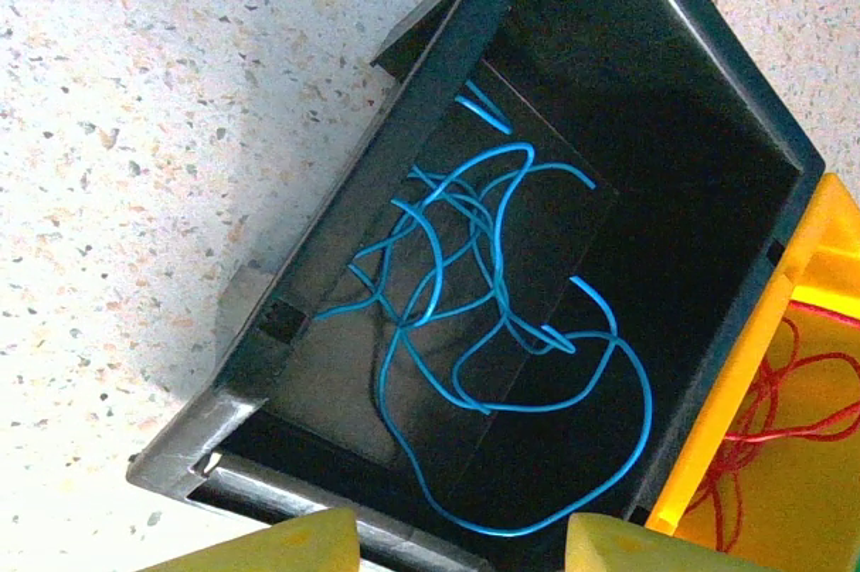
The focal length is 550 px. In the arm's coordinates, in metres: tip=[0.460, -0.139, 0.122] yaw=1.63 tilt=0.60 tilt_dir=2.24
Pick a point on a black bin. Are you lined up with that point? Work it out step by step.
Black bin: pixel (641, 92)
Where the gripper would land if it went straight down: (308, 401)
Error right in the picture ≈ 0.091 m
Error up in the picture ≈ 0.098 m
Picture right, in the arm's axes = (cos(yaw), sin(yaw)) = (cos(1.63), sin(1.63)) = (-0.059, 0.998)
Picture up, in the arm's axes = (-sin(yaw), cos(yaw)) = (-0.998, -0.059)
Move = error right × picture right + error up × picture up = 0.091 × (-0.059, 0.998) + 0.098 × (-0.998, -0.059) = (-0.103, 0.085) m
Goal = tip + move = (0.460, -0.139) + (-0.103, 0.085) = (0.357, -0.054) m
Distance to move = √((-0.103)² + 0.085²) = 0.134 m
Lined up (within 0.02 m)? 0.134 ≥ 0.02, so no
